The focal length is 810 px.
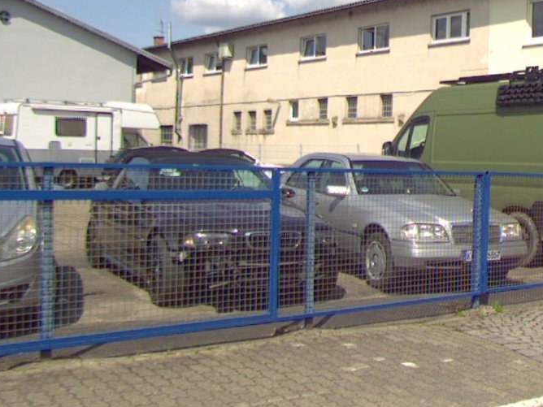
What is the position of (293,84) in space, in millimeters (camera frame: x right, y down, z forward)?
(1016, -5063, 35730)

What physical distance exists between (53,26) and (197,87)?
10519 millimetres

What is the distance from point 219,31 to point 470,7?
16.4 m

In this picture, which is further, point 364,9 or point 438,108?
point 364,9

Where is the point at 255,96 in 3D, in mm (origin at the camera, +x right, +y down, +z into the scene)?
(-647, -4867, 38397)

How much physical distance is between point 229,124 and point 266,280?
33574 millimetres

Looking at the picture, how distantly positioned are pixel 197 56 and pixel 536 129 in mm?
34695

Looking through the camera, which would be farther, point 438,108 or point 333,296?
point 438,108

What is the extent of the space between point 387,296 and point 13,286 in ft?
11.6

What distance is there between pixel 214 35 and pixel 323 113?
30.5 ft

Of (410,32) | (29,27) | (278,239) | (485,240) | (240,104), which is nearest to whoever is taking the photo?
(278,239)

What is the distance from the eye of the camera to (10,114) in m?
26.9

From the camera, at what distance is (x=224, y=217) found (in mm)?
7035

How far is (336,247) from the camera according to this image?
790 cm

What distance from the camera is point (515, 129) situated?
34.6 feet

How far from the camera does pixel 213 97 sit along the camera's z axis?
4193 centimetres

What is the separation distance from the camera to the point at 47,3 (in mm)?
33691

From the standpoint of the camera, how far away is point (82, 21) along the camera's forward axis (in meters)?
34.4

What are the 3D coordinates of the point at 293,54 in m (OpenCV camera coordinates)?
(1.02, -6.37, 35.72)

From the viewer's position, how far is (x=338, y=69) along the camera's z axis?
32.9 metres

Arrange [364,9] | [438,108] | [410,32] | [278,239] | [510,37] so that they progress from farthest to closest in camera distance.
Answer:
1. [364,9]
2. [410,32]
3. [510,37]
4. [438,108]
5. [278,239]

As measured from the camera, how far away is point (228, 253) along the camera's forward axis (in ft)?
19.4
